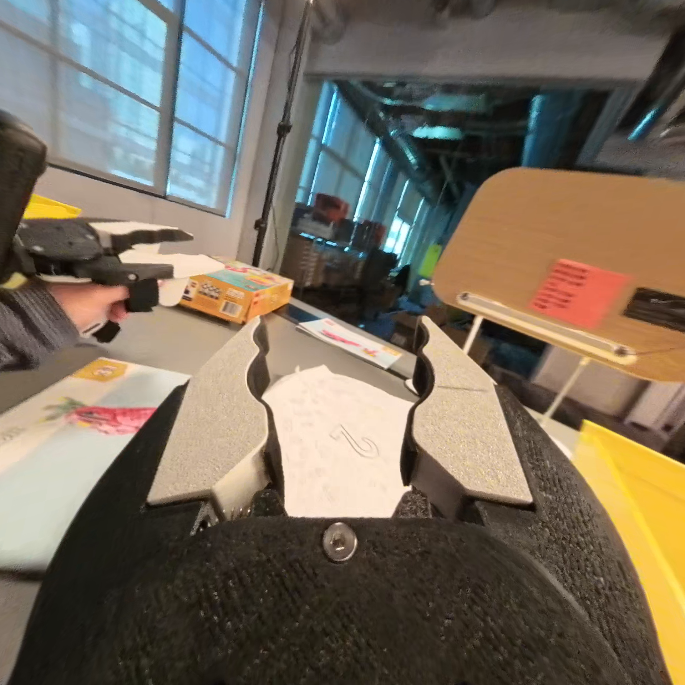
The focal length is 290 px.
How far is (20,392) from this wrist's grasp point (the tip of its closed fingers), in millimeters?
269

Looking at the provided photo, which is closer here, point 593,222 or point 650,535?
point 650,535

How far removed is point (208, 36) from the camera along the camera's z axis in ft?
8.567

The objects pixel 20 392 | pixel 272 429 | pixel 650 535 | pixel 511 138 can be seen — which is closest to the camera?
pixel 272 429

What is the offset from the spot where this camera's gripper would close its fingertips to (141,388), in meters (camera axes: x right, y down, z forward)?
(-0.190, 0.057, 0.120)

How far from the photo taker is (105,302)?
266 millimetres

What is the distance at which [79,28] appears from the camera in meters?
1.987

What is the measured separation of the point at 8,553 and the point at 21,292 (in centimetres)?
18.5

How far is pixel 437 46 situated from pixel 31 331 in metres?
3.495

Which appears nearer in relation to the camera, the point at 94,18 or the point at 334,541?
the point at 334,541

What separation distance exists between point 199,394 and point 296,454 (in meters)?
0.116

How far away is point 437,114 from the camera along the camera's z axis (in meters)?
3.740

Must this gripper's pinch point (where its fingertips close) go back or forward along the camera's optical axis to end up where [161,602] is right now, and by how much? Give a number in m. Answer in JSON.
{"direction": "back", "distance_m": 0.110}

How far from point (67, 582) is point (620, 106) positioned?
3476mm

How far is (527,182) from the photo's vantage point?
43.9cm

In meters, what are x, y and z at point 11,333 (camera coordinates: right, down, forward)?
(-0.252, -0.007, 0.218)

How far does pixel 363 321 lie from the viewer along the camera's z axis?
3988 mm

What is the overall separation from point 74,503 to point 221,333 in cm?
30.1

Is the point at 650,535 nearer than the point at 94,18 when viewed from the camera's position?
Yes

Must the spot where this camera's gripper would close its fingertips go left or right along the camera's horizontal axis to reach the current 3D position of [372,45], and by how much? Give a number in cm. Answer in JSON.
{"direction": "right", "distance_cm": 27.9}

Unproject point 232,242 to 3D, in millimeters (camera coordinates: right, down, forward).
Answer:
(-1361, -1237, 3566)

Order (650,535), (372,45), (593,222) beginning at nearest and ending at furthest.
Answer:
(650,535), (593,222), (372,45)

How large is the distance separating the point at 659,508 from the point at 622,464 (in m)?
0.040

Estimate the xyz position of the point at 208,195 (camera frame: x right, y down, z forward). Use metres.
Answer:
(-1.471, -1.621, 3.165)

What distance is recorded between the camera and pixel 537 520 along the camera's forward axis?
2.23 inches

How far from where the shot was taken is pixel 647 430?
315.4 centimetres

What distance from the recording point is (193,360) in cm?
34.9
